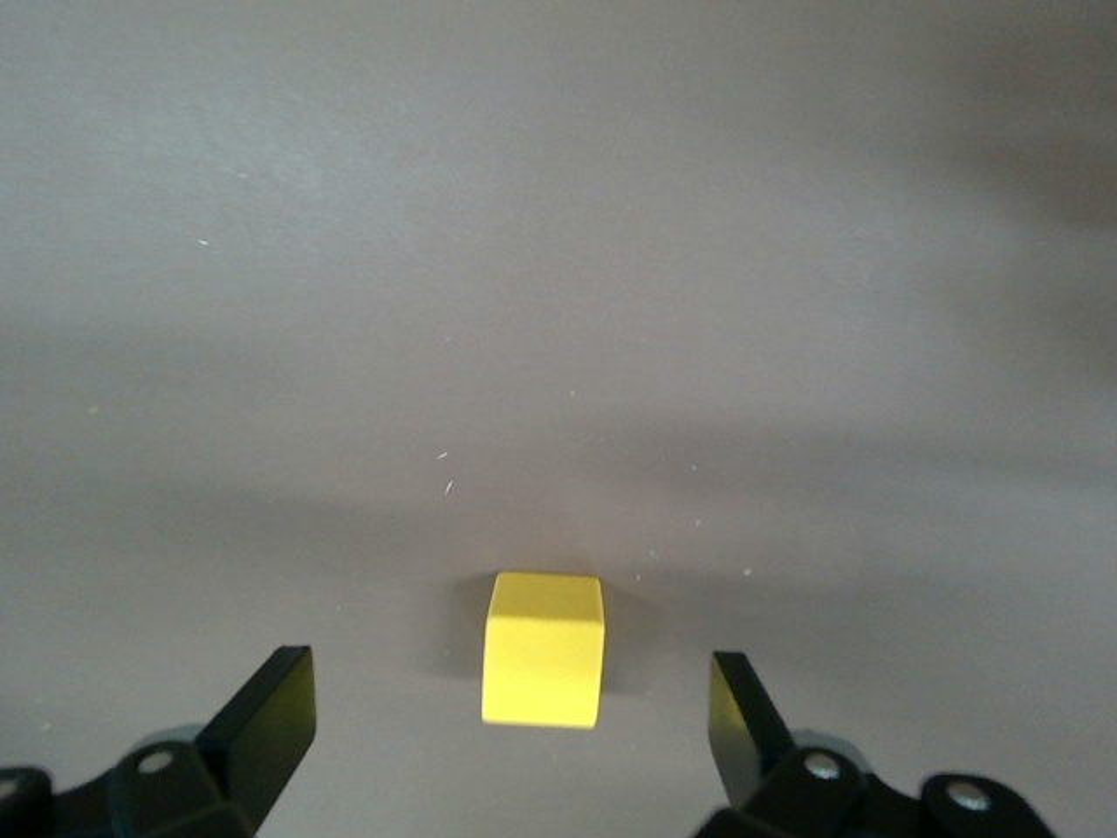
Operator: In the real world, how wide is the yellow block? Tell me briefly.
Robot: Close to 0.050 metres.
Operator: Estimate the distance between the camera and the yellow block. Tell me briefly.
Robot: I'd estimate 0.280 metres.
